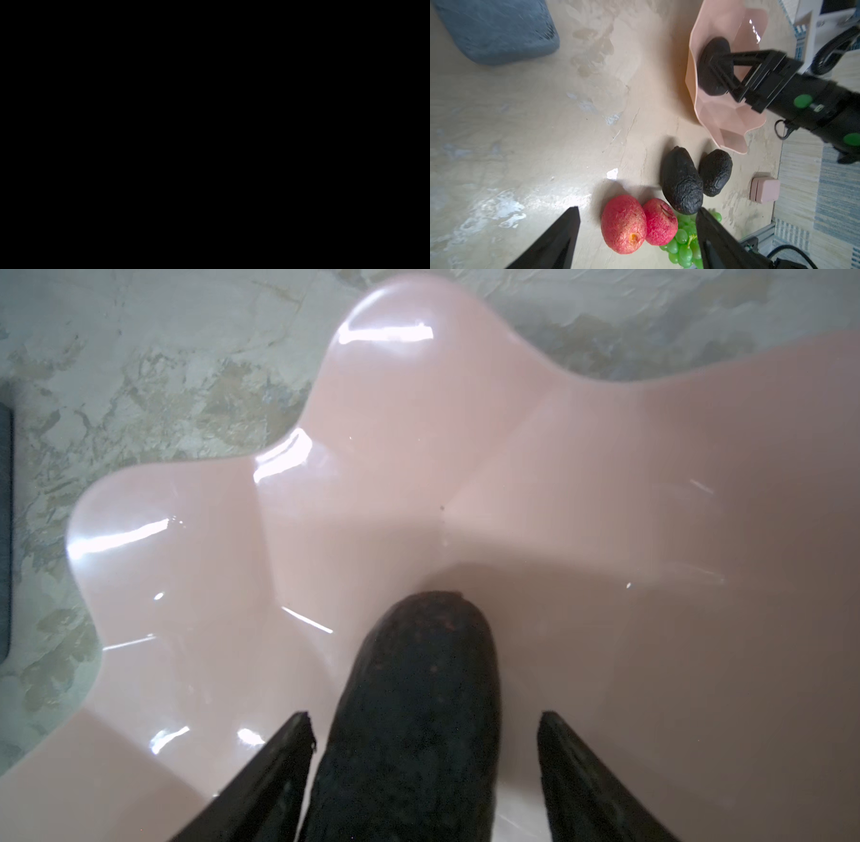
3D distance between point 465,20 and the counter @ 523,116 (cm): 7.3
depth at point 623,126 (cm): 20.6
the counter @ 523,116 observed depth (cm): 14.6
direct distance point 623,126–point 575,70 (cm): 8.5
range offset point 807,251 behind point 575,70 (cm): 38.0
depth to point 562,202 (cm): 17.1
